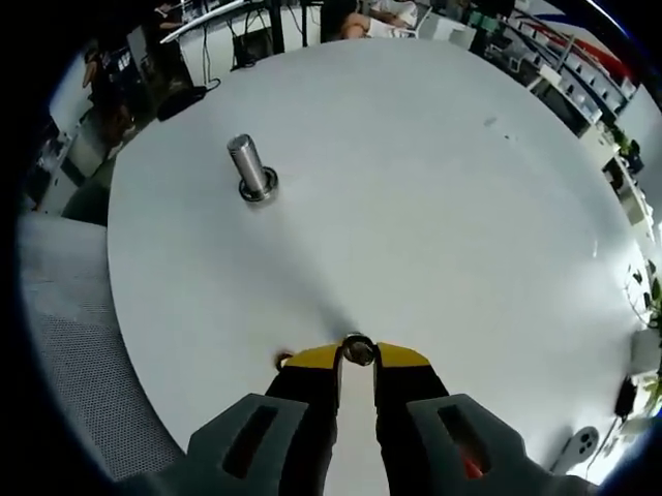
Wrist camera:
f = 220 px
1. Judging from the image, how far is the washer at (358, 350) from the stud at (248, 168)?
141 millimeters
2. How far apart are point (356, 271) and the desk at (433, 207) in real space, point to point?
93 millimeters
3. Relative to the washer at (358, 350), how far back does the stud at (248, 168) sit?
23 millimeters
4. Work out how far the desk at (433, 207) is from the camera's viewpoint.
185 millimeters
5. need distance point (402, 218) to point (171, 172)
272 millimeters
